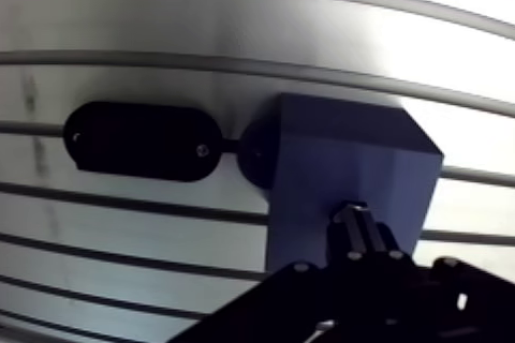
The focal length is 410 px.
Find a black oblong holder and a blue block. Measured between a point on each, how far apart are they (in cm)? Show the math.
Black oblong holder: pixel (142, 140), depth ≈ 23.3 cm
Blue block: pixel (346, 175), depth ≈ 18.0 cm
Gap across the image ≈ 11.3 cm
Depth gap = 23.3 - 18.0 = 5.3 cm
Straight-line distance = √(gap across the image² + depth gap²) = √(11.3² + 5.3²) = 12.5 cm
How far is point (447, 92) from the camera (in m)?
0.235
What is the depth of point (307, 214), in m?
0.189
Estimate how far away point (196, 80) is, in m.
0.230
